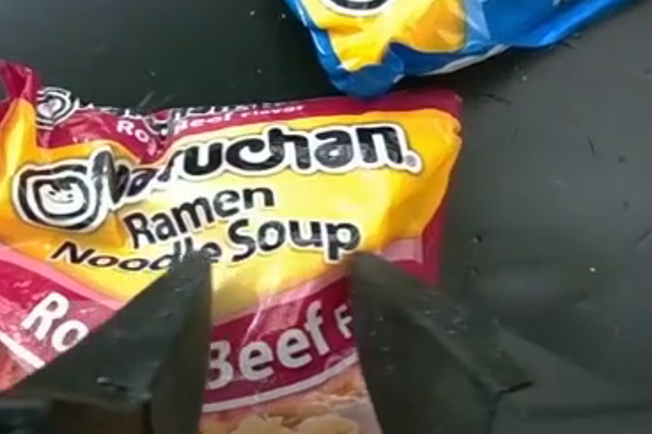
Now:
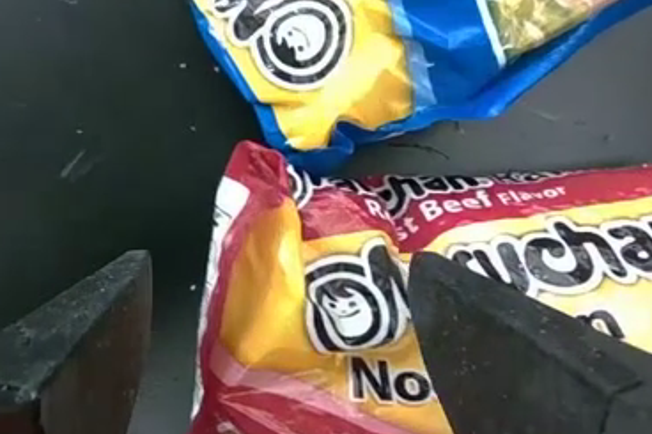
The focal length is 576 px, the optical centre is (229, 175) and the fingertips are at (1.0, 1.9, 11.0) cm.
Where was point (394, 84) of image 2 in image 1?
[447, 13]
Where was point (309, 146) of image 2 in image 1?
[362, 65]
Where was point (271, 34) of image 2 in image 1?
out of view
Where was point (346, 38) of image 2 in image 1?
out of view
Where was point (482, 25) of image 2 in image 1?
out of view
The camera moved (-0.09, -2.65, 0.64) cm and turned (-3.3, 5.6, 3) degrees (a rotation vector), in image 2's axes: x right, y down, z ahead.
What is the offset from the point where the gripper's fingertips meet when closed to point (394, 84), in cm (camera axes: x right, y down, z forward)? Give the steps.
In image 1: (447, 13)
Lens distortion: small
With the camera's turn undone = (447, 13) rotated by (3.3, -5.6, -3) degrees = (379, -27)
Disparity in y = -27 − 84 = -111 px
Pixels from centre = -27 − 175 = -202 px
Depth = (focal length × move down − pixels from centre × move ahead) ÷ disparity = (576 × (-2.65) − (-202) × 0.64) ÷ (-111) = (-1526.4 − (-129.28)) ÷ (-111) = -1397.12 ÷ (-111) = 12.6 cm
Right of the camera = (x − centre x) × depth ÷ focal length = (394 − 229) × 12.6 ÷ 576 = 3.6 cm
Down from the camera = (y − centre y) × depth ÷ focal length = (84 − 175) × 12.6 ÷ 576 = -2.0 cm
Offset = (right, down, depth) − fingertips = (3.6, -2.0, 12.6) − (1.0, 1.9, 11.0) = (2.6, -3.9, 1.6) cm
Between the fingers? no
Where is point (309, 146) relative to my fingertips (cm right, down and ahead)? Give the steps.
In image 1: (362, 65)
Lens distortion: small
With the camera's turn undone = (362, 65) rotated by (3.3, -5.6, -3) degrees = (298, 27)
Disparity in y = 27 − 146 = -119 px
Pixels from centre = 27 − 175 = -148 px
Depth = (focal length × move down − pixels from centre × move ahead) ÷ disparity = (576 × (-2.65) − (-148) × 0.64) ÷ (-119) = (-1526.4 − (-94.72)) ÷ (-119) = -1431.68 ÷ (-119) = 12.0 cm
Right of the camera = (x − centre x) × depth ÷ focal length = (309 − 229) × 12.0 ÷ 576 = 1.7 cm
Down from the camera = (y − centre y) × depth ÷ focal length = (146 − 175) × 12.0 ÷ 576 = -0.6 cm
Offset = (right, down, depth) − fingertips = (1.7, -0.6, 12.0) − (1.0, 1.9, 11.0) = (0.7, -2.5, 1.0) cm
Between the fingers? no
